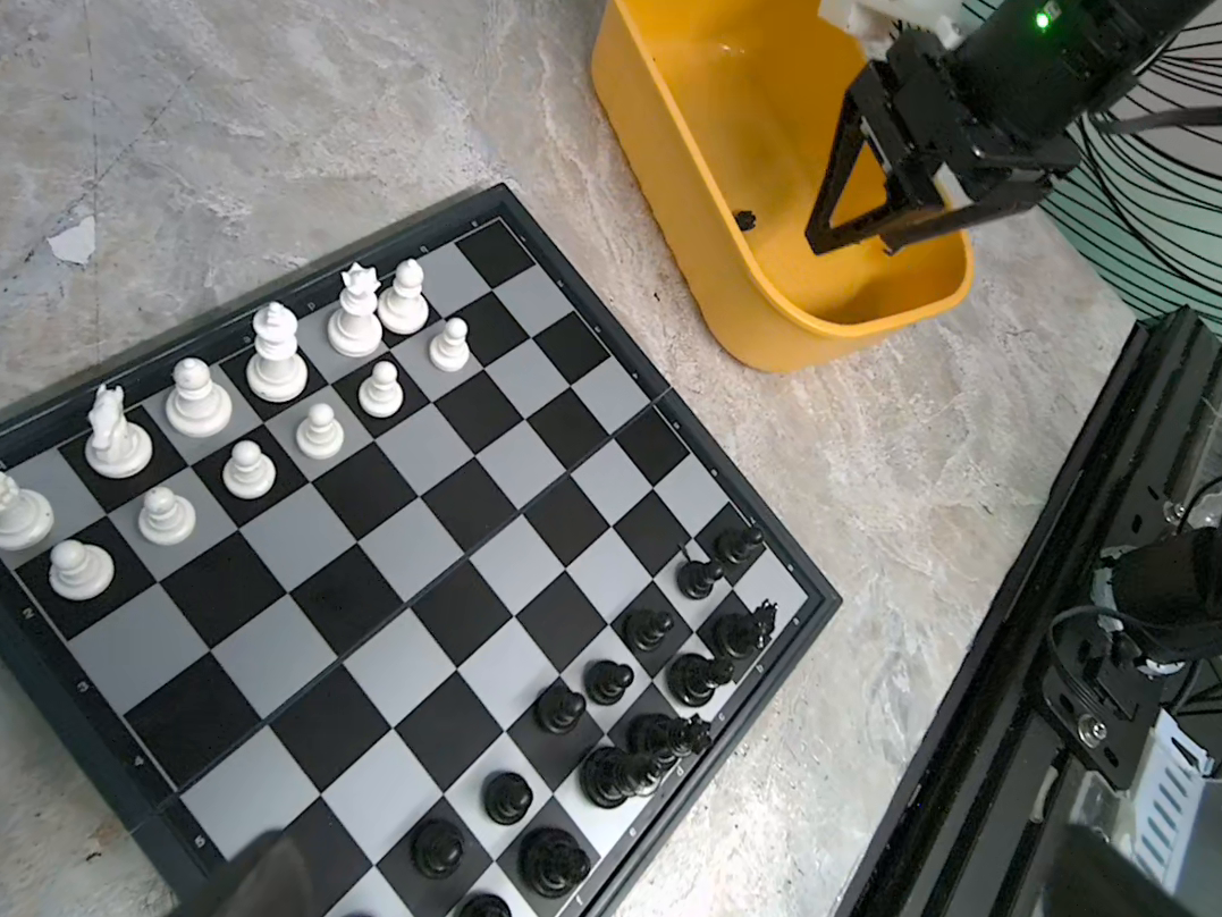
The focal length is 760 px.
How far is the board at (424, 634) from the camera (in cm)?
26.6
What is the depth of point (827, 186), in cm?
38.4
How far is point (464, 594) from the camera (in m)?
0.29
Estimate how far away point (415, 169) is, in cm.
38.0
